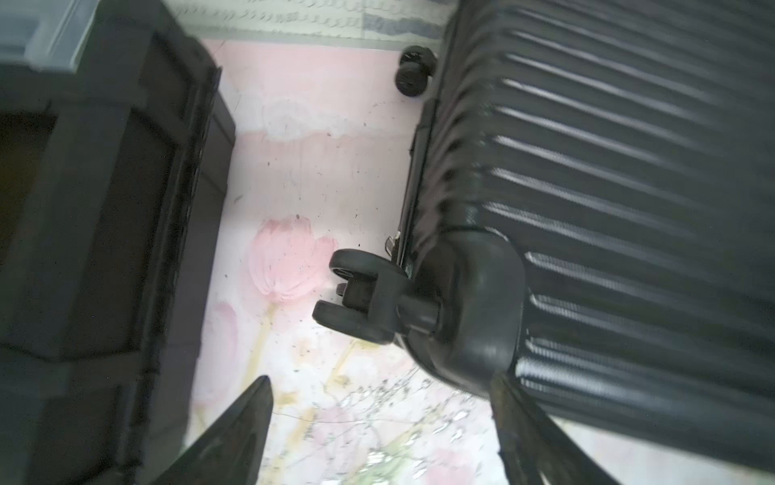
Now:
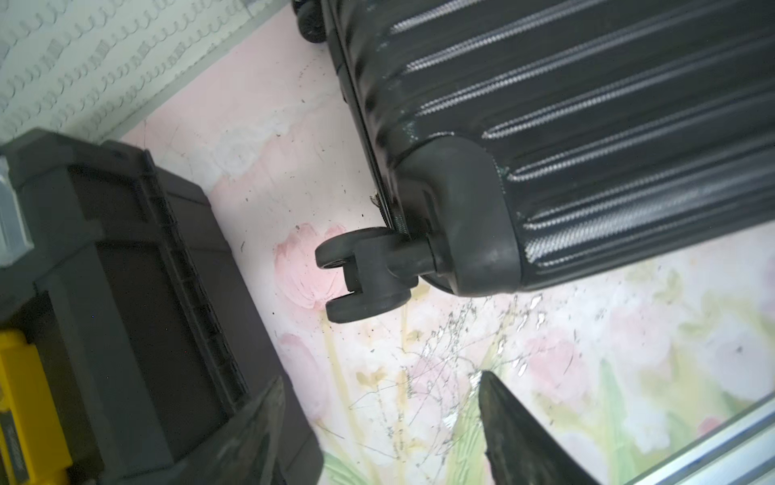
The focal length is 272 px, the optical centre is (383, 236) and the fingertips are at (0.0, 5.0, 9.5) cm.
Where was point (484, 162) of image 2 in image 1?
[519, 274]
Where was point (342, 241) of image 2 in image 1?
[369, 259]
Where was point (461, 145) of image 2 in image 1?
[508, 251]
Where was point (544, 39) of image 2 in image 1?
[595, 219]
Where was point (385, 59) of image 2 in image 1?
[479, 153]
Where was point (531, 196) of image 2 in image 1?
[541, 323]
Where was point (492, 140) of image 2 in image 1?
[531, 263]
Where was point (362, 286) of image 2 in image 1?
[369, 307]
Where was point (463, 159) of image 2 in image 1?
[504, 262]
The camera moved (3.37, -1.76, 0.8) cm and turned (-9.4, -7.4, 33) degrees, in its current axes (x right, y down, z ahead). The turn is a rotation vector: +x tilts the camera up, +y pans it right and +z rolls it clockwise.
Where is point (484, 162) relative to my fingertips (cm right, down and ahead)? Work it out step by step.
In image 1: (519, 274)
Lens distortion: small
Without the rotation = (519, 274) rotated by (9.4, 7.4, -33) degrees = (552, 135)
Parallax in x = 552 − 484 = 68 px
Pixels from centre = 552 − 383 = 169 px
Depth = (focal length × move right − pixels from centre × move ahead) / parallax = (272 × 3.37 − 169 × 0.8) / 68 = (916.64 − 135.2) / 68 = 781.44 / 68 = 11.5 cm
Right of the camera = (x − centre x) × depth / focal length = (484 − 383) × 11.5 / 272 = 4.3 cm
Down from the camera = (y − centre y) × depth / focal length = (162 − 236) × 11.5 / 272 = -3.1 cm
From the fingertips = (right, down, depth) − fingertips = (4.3, -3.1, 11.5) − (0.0, 5.0, 9.5) = (4.3, -8.1, 2.0) cm
Would the fingertips close on that exact spot? no
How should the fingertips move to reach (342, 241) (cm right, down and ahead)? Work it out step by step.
In image 1: (369, 259)
Lens distortion: small
Without the rotation = (369, 259) rotated by (9.4, 7.4, -33) degrees = (405, 211)
Parallax in x = 405 − 342 = 63 px
Pixels from centre = 405 − 383 = 22 px
Depth = (focal length × move right − pixels from centre × move ahead) / parallax = (272 × 3.37 − 22 × 0.8) / 63 = (916.64 − 17.6) / 63 = 899.04 / 63 = 14.3 cm
Right of the camera = (x − centre x) × depth / focal length = (342 − 383) × 14.3 / 272 = -2.2 cm
Down from the camera = (y − centre y) × depth / focal length = (241 − 236) × 14.3 / 272 = 0.3 cm
From the fingertips = (right, down, depth) − fingertips = (-2.2, 0.3, 14.3) − (0.0, 5.0, 9.5) = (-2.2, -4.7, 4.8) cm
Would the fingertips close on that exact spot? no
